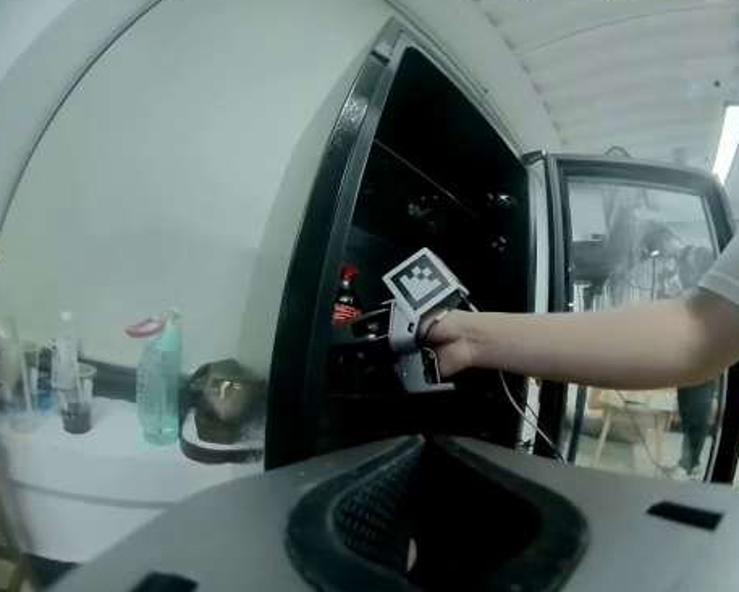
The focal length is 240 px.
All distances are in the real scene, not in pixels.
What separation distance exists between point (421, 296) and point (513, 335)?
0.106 meters

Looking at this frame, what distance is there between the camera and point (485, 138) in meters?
0.334

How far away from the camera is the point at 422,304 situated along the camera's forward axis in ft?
0.821

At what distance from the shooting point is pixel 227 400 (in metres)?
0.470

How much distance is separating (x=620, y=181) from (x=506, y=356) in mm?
423

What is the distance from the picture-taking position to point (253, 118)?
0.654 m

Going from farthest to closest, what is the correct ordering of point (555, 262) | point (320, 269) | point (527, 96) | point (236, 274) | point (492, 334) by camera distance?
point (527, 96)
point (236, 274)
point (555, 262)
point (492, 334)
point (320, 269)

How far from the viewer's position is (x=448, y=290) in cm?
24.8

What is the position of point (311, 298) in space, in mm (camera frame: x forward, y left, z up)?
(159, 38, -1)

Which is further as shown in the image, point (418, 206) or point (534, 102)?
point (534, 102)

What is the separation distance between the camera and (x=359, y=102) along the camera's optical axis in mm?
185

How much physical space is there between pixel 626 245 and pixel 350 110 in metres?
0.489

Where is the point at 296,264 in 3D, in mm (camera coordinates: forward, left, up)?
(157, 47, 20)

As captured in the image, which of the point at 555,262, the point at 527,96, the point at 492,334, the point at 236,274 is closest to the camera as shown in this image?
the point at 492,334

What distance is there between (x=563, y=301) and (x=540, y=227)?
0.147 metres

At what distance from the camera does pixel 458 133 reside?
33.4cm

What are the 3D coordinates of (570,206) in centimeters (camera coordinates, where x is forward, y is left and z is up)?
(33.4, -35.0, 17.1)

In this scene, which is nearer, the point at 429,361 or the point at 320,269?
the point at 320,269

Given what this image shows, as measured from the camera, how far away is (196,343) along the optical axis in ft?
1.828

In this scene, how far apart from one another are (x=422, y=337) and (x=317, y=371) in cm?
13.1

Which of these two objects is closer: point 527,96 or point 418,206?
point 418,206

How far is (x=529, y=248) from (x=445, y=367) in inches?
10.75

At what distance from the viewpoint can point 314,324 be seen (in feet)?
0.516
